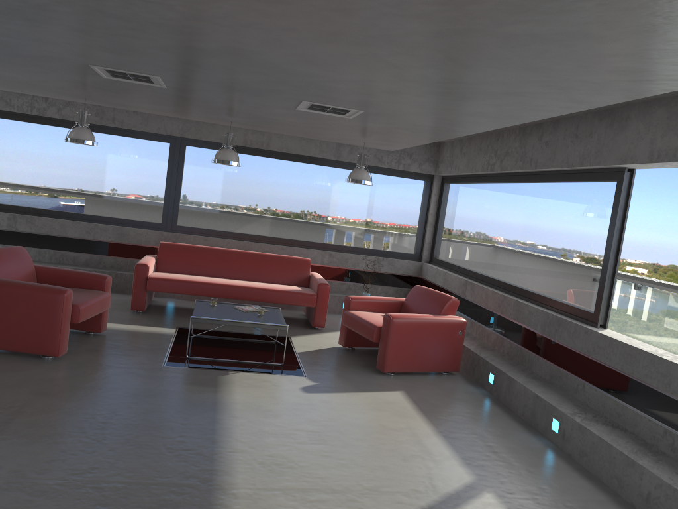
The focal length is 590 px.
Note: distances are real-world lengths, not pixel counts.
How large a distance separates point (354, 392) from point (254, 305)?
1893 millimetres

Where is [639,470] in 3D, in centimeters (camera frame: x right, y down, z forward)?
(207, 149, 405)

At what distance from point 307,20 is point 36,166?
7504mm

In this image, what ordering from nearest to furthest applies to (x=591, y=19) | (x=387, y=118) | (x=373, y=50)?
1. (x=591, y=19)
2. (x=373, y=50)
3. (x=387, y=118)

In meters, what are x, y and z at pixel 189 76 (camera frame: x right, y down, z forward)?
(-1.21, -1.44, 4.75)

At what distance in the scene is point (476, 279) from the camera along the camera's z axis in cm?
813

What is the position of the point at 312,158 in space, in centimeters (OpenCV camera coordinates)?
(-43, -157, 955)

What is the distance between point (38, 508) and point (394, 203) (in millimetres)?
7643

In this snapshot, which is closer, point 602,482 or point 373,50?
point 373,50

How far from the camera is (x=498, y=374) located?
6.17 m

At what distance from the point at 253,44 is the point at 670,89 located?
2.32 m

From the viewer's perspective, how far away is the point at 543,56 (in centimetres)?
287

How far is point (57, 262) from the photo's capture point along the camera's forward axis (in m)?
8.95

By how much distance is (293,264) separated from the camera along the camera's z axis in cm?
879

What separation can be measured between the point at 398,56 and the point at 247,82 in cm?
180

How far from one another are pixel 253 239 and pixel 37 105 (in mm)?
3739

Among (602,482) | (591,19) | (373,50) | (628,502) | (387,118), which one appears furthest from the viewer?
(387,118)

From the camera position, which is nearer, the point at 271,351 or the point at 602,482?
the point at 602,482

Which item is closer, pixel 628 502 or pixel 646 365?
pixel 628 502

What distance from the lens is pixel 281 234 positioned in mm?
9675

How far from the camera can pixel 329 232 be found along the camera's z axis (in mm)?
9812

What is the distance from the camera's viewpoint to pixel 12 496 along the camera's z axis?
3.17 m

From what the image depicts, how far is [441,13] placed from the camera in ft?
8.06
